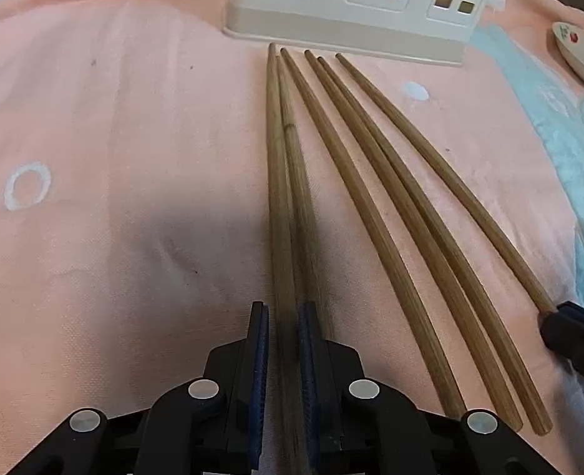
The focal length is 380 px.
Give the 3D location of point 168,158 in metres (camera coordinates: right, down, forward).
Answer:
(-0.055, -0.035, 0.163)

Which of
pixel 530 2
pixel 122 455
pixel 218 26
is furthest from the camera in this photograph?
pixel 530 2

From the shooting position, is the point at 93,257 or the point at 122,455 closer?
the point at 122,455

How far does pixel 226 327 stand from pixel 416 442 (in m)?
0.079

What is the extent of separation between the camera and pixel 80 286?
0.404ft

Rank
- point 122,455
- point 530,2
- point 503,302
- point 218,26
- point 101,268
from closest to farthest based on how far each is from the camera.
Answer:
1. point 122,455
2. point 101,268
3. point 503,302
4. point 218,26
5. point 530,2

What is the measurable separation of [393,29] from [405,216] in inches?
5.92

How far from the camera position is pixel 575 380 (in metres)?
0.133

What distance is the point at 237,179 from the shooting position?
16.3 cm

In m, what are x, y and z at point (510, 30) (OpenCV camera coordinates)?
(0.269, -0.247, 0.363)

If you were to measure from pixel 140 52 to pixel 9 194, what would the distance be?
122mm

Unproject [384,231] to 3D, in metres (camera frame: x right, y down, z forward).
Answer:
(0.039, -0.002, 0.158)

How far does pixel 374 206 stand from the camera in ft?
0.540

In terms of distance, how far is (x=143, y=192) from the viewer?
15.0cm

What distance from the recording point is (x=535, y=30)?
369mm

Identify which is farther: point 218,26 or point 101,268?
point 218,26

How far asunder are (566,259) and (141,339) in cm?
21.0

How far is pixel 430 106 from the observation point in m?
0.223

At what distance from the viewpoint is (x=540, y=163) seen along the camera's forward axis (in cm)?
21.6

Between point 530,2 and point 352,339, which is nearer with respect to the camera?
point 352,339

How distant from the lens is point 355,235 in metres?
0.157

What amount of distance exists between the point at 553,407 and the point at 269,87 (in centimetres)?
21.4
